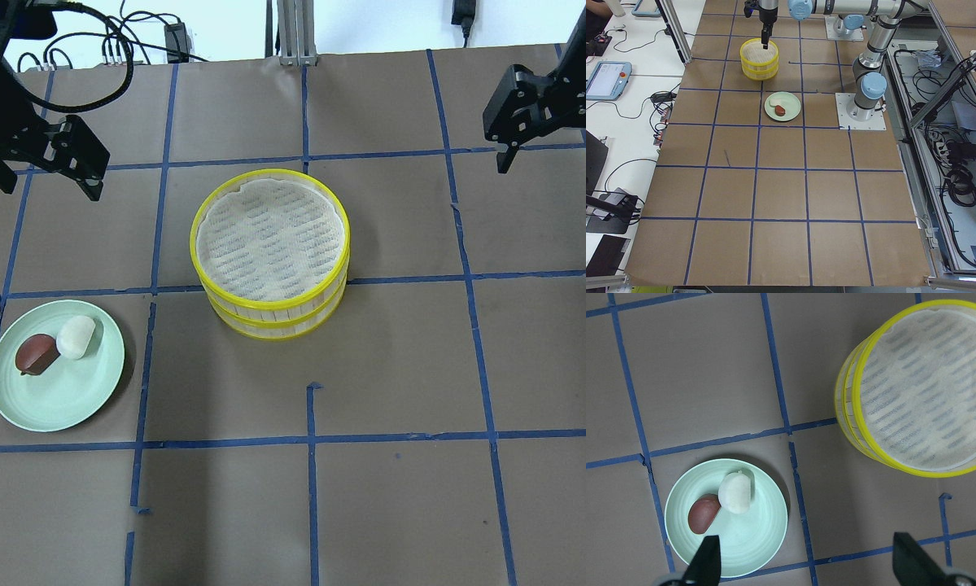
Q: Teleop check — nudging the hand 10 cm forward, would it still be short of the steamer at x=915, y=384? Reply YES or NO.
A: YES
Q: L/R offset to the steamer at x=915, y=384 from the tips (cm)?
A: Close to 16.4 cm to the right.
Q: Need the vertical delta between the gripper's pointing axis and the steamer at x=915, y=384 in end-effector coordinates. In cm, please.
A: Move 10.7 cm up.
